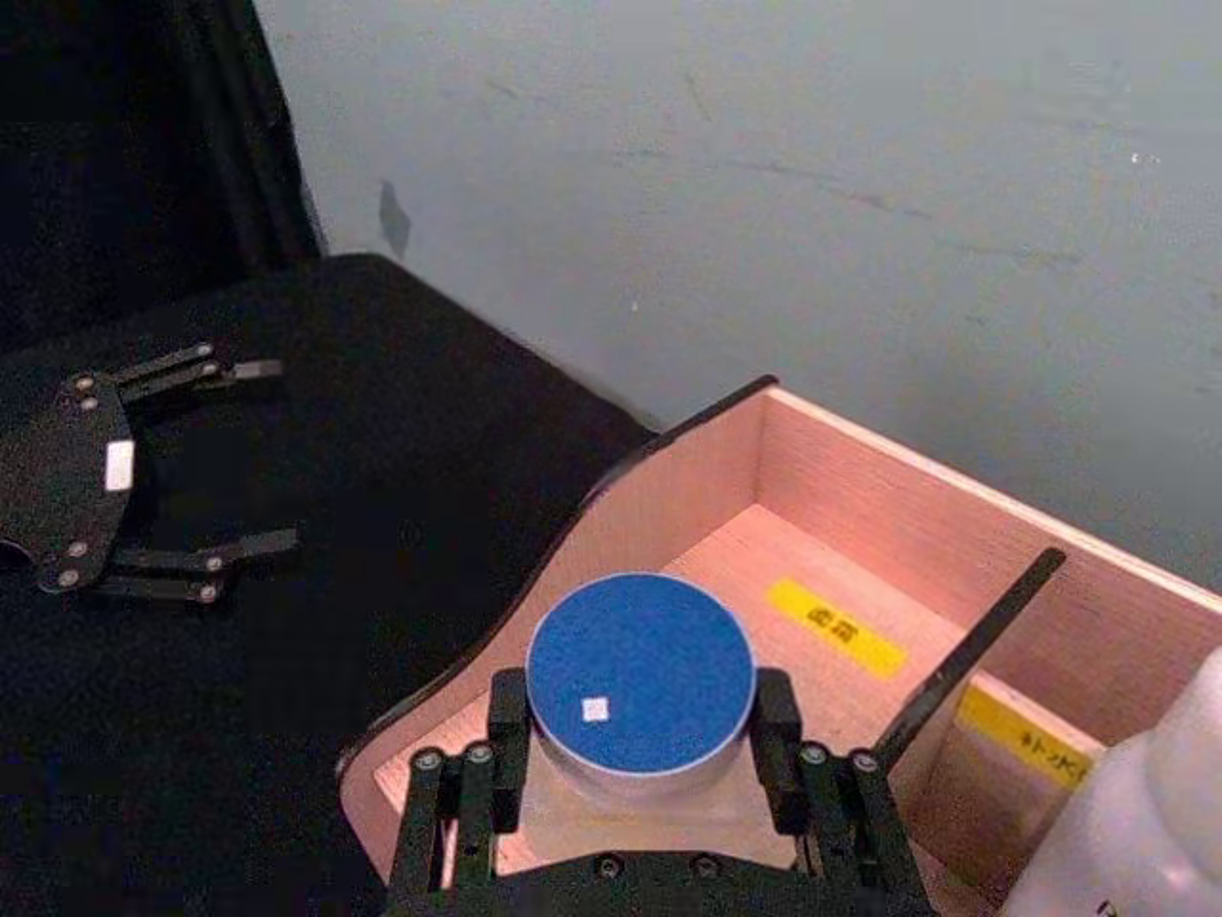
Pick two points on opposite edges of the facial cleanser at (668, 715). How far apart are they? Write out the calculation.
True span: about 4.0 cm
Opposite edges: (536, 717), (748, 714)
Span in the image = sqrt((748 - 536)^2 + (717 - 714)^2) = 212 px
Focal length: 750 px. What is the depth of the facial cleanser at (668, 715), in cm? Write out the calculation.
Distance from the camera = focal length * true span / span in the image = 750 * 4.0 / 212 = 14.2 cm
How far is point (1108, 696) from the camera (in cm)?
21.8
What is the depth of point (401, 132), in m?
0.614
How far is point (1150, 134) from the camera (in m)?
0.222
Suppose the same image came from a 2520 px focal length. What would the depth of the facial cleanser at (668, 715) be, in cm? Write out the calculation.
Distance from the camera = focal length * true span / span in the image = 2520 * 4.0 / 212 = 47.5 cm
